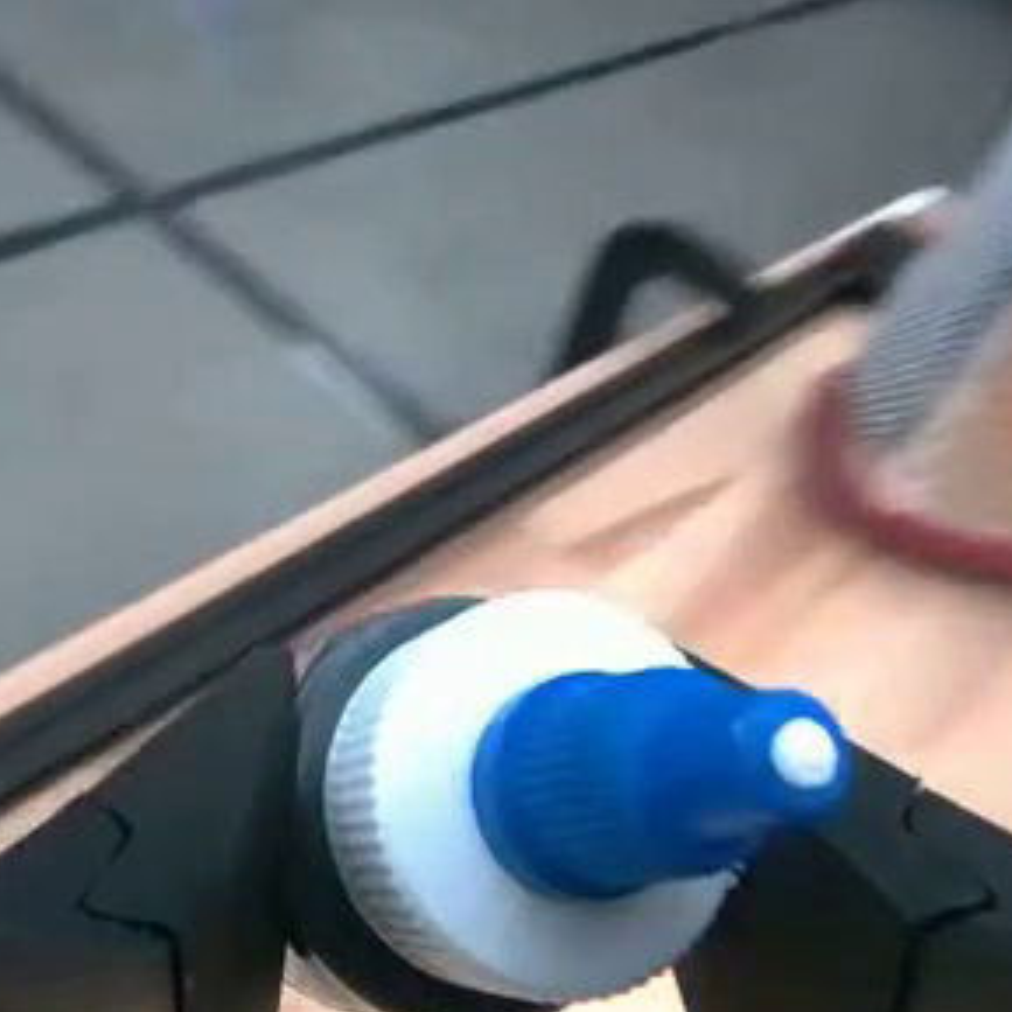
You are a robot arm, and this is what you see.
the blue cap grasp width = 1.2 centimeters.
depth reading for the blue-capped bottle = 6.9 centimeters.
